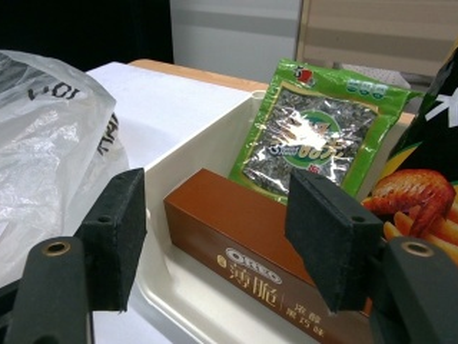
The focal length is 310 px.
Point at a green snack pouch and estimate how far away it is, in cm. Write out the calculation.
Pixel: (329, 111)
Opposite edges: (260, 107), (374, 158)
Apparent span = sqrt((374 - 260)**2 + (158 - 107)**2) = 125 px
Real span ~ 10.0 cm
Distance = focal length * real span / apparent span = 310 * 10.0 / 125 = 24.8 cm
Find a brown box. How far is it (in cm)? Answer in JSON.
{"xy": [226, 220], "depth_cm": 20.9}
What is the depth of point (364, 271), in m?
0.074
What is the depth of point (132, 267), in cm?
8.4
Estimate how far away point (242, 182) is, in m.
0.280
